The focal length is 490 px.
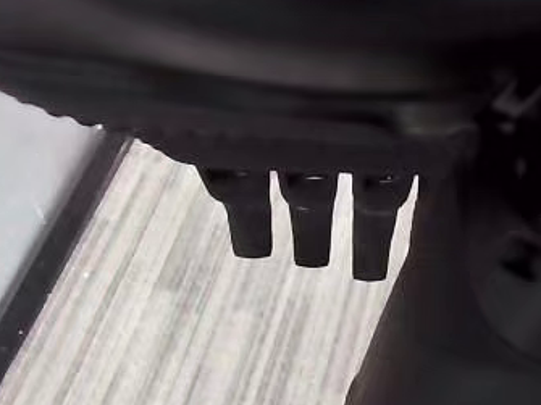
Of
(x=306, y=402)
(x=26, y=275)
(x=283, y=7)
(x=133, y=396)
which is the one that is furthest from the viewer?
(x=26, y=275)

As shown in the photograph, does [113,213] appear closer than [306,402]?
No

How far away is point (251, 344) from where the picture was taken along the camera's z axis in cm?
62.2

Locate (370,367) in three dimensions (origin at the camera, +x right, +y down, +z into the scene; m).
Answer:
(0.016, 0.027, 0.076)

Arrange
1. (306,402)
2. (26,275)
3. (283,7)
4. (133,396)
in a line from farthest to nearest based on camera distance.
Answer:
(26,275), (133,396), (306,402), (283,7)

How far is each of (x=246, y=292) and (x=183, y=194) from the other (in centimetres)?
19.1

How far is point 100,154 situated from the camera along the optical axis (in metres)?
0.812

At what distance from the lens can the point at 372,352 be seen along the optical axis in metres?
0.079

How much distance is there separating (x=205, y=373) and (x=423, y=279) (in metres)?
0.599

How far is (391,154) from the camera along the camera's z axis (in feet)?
0.226

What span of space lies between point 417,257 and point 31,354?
739mm

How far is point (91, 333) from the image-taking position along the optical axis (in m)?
0.691

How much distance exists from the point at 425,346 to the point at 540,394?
0.017m

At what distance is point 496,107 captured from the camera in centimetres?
5.8

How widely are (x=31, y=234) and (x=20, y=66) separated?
0.738 meters

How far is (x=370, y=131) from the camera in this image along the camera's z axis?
0.063 metres

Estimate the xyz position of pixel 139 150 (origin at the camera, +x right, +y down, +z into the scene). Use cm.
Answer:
(-19.6, -7.4, 82.3)

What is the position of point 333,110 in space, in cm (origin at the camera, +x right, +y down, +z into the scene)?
(0.8, -1.1, 6.0)

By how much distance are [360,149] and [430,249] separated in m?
0.017

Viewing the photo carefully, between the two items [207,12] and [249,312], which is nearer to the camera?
[207,12]

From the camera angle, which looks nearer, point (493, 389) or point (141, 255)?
point (493, 389)

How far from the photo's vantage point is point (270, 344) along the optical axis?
2.018 feet

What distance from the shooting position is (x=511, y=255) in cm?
5.5
